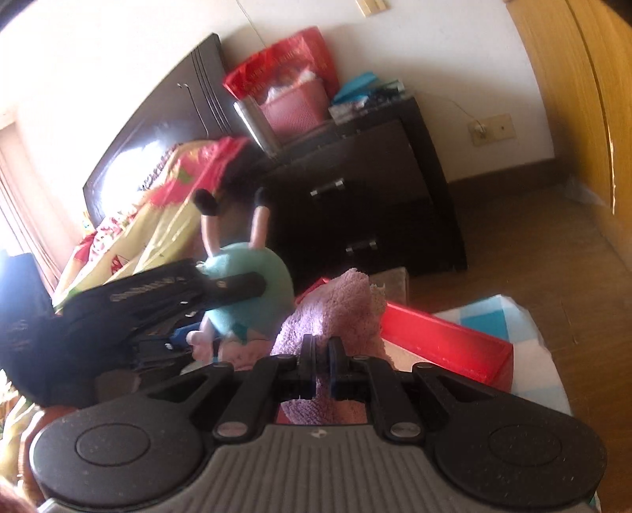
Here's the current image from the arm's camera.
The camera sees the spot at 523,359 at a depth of 231 mm.
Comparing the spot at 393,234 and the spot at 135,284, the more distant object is the spot at 393,234.
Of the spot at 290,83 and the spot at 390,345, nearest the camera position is the spot at 390,345.
